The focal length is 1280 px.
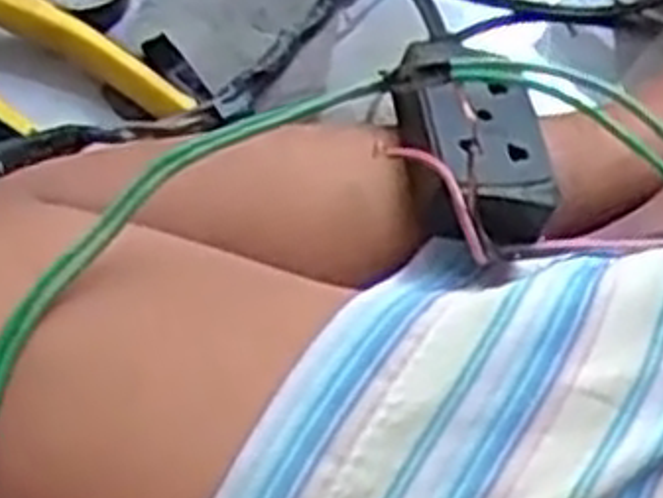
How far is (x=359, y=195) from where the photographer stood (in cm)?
43.6

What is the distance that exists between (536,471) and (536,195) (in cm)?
10.3

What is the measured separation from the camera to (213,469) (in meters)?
0.36

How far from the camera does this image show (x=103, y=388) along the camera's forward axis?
355 millimetres

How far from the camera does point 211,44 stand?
0.56m

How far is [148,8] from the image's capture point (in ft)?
1.88

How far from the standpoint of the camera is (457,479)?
1.165 ft

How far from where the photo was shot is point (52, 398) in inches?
13.70

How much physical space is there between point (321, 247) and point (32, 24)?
7.45 inches

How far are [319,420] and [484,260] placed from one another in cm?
9.7

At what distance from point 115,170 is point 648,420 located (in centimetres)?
19.1

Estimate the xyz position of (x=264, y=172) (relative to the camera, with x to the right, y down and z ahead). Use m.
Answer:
(-0.022, -0.025, 0.420)

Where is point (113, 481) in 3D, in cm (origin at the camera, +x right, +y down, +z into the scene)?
(-6.0, 6.4, 34.7)

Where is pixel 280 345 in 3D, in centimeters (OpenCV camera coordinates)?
(-1.6, 2.9, 38.8)

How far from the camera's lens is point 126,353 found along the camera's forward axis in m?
0.36

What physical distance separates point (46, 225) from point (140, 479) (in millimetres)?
88

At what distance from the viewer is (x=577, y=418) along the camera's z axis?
1.214ft
